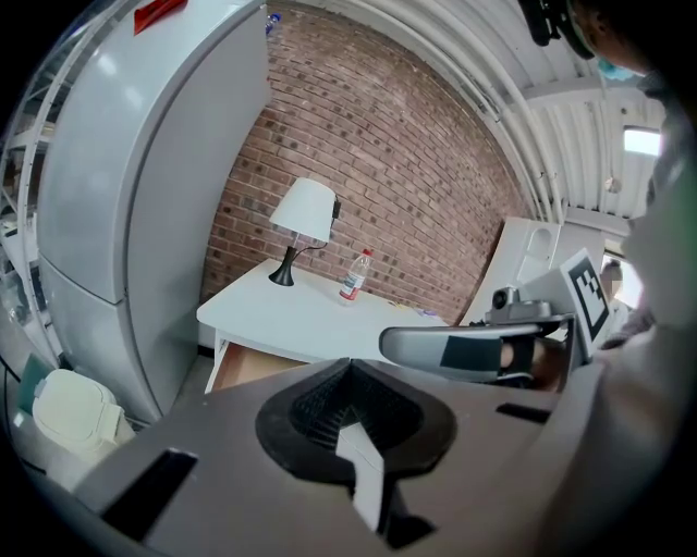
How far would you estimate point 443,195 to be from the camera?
3.376 feet

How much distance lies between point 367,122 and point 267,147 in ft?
1.875

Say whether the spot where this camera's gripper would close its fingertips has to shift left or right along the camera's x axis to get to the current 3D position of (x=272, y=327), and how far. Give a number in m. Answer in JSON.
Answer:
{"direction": "left", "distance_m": 0.174}

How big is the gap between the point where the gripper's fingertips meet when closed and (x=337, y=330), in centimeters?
35.3

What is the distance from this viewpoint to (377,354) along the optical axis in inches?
16.06

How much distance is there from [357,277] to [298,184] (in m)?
0.371

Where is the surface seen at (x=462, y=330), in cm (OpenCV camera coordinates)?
(7.0, 3.4, 8.7)

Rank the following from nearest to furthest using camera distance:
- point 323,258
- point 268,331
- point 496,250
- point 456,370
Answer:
point 456,370 → point 268,331 → point 323,258 → point 496,250

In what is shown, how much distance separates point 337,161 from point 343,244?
45.6 centimetres

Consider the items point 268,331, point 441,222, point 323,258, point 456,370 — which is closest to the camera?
point 456,370

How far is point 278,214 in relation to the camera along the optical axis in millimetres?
469

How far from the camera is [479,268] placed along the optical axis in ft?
4.637

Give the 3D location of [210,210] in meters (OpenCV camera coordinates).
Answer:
(-0.602, -0.287, 0.575)

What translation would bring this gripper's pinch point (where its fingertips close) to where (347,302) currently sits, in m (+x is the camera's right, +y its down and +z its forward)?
(-0.008, 0.049, 0.505)

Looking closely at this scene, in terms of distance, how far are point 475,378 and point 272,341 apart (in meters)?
0.327

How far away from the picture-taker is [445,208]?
3.506 feet

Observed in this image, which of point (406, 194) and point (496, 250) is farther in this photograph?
point (496, 250)

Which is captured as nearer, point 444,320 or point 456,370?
point 456,370

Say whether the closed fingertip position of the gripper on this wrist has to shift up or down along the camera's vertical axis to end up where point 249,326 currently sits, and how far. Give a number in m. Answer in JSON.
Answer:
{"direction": "down", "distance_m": 0.054}

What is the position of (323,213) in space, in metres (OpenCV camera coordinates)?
(-0.078, -0.201, 0.513)

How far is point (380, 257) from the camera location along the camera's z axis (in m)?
1.028

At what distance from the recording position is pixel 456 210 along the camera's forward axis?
1.107m

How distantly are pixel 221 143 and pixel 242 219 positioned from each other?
1.247 ft

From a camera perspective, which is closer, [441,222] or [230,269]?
[230,269]

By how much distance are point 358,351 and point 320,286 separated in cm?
41.3

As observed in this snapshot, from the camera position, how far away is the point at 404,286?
116.5 centimetres

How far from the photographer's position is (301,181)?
0.475 m
